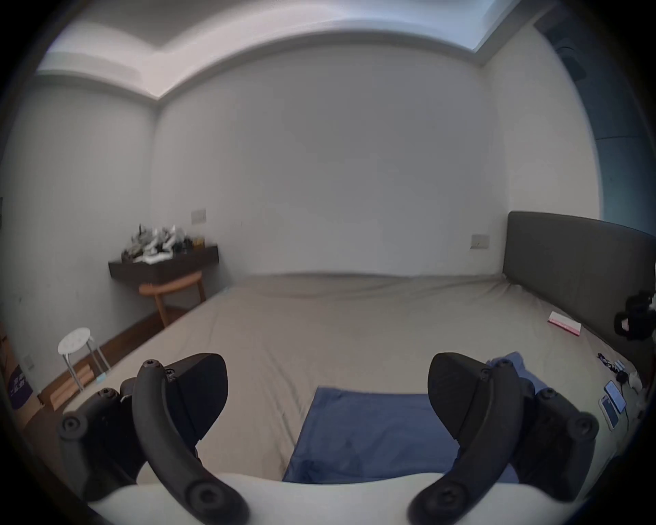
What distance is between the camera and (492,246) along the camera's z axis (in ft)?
3.695

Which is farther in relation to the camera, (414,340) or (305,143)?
(305,143)

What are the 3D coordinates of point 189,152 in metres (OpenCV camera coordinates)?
(-1.221, -0.974, 1.233)

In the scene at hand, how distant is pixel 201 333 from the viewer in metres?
0.655

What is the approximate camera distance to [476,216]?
1099 millimetres

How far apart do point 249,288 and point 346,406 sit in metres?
0.951

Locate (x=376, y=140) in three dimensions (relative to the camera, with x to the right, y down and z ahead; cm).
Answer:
(31.4, -80.2, 108.0)

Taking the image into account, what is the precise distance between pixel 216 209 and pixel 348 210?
1021 mm

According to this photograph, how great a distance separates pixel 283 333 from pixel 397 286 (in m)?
0.715

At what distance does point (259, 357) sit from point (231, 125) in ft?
5.227

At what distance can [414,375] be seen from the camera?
0.448 m

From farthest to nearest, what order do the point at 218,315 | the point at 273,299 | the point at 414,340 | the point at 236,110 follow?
1. the point at 236,110
2. the point at 273,299
3. the point at 218,315
4. the point at 414,340

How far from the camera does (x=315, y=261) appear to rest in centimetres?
133.0

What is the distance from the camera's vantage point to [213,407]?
0.205ft

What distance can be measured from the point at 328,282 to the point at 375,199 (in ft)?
1.995

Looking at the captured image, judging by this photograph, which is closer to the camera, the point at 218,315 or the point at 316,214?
the point at 218,315

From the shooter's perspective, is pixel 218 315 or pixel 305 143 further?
pixel 305 143

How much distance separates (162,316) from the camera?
0.798 m

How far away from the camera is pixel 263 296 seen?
1020 millimetres

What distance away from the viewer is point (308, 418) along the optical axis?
0.343 metres

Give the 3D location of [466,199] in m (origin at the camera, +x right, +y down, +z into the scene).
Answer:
(0.961, -0.447, 1.085)

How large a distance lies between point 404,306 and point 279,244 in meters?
0.914

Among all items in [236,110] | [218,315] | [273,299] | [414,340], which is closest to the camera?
[414,340]
